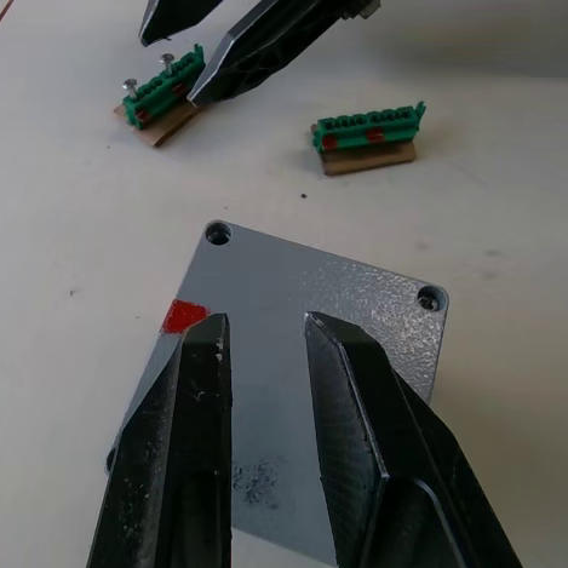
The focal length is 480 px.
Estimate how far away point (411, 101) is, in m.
0.238
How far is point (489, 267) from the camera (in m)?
0.199
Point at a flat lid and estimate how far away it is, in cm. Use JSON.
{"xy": [319, 274], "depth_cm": 13.5}
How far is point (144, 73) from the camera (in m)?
0.247
